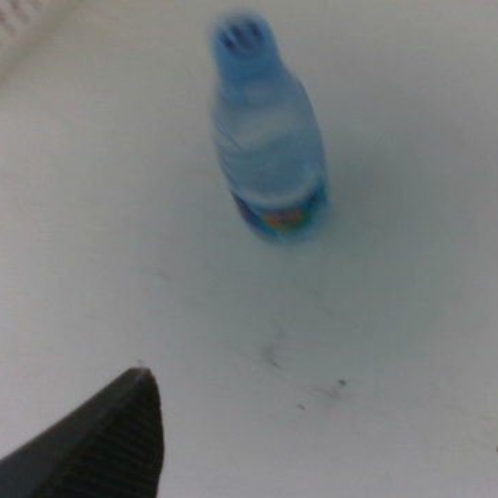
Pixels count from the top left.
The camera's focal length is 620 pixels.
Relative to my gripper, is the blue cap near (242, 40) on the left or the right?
left

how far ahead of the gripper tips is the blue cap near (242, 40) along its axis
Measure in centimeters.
21.1 centimeters

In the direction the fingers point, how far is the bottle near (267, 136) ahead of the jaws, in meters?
0.230 meters

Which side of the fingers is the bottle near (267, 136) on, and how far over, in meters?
0.034 meters left

